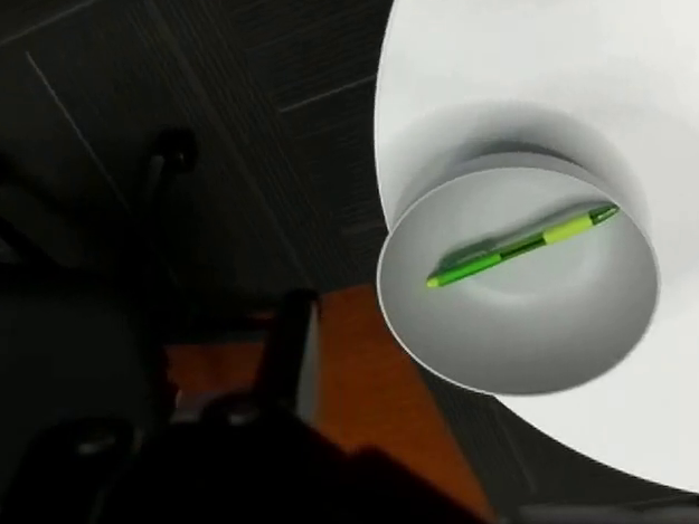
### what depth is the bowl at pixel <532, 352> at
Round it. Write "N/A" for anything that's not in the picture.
0.5 m

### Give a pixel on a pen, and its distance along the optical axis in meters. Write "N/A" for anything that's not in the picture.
<520, 247>, 0.5 m

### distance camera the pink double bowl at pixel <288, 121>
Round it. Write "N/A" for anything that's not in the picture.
N/A

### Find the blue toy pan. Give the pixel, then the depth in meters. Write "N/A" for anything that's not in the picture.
N/A

